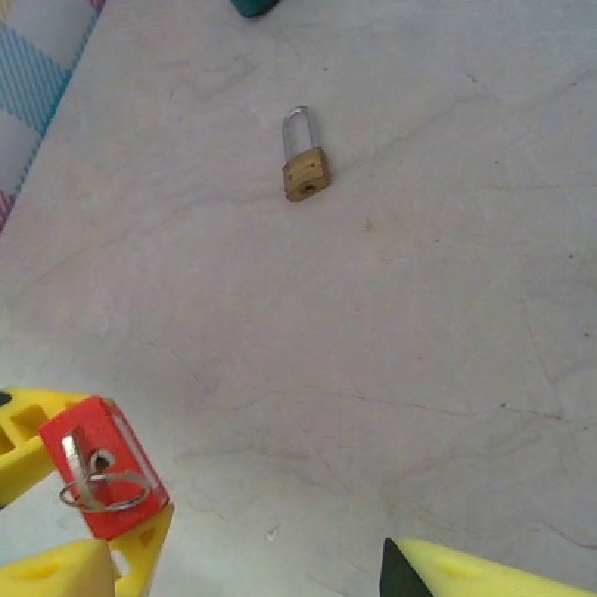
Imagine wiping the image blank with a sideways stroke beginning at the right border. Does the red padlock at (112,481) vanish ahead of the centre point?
No.
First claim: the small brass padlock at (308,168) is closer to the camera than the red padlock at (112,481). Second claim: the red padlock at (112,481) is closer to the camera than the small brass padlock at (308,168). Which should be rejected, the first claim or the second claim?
The first claim.
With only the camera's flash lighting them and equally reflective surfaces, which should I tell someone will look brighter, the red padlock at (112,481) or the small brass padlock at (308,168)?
The red padlock.
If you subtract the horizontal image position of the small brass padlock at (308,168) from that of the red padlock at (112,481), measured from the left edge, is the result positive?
No.
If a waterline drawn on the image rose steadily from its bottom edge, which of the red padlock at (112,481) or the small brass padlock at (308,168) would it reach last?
The small brass padlock.
